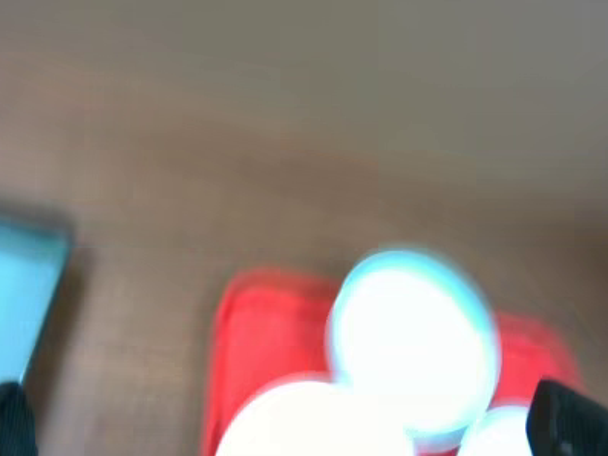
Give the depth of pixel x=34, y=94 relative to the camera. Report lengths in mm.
540 millimeters.

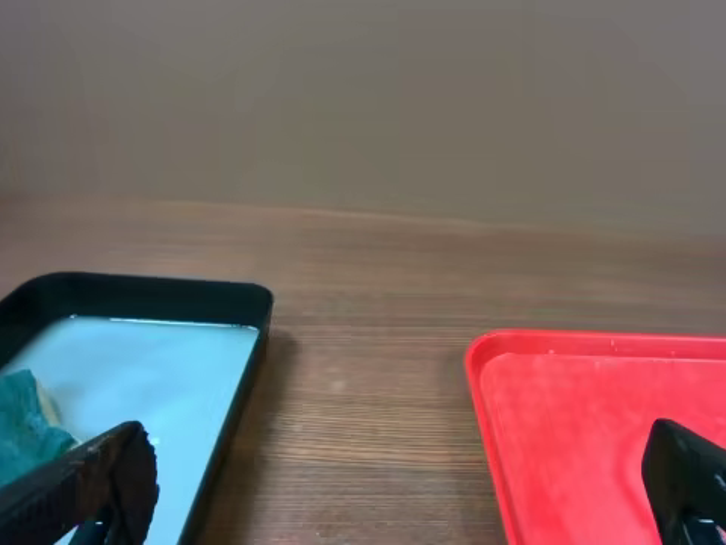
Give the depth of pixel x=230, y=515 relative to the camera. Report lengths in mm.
264 millimeters.

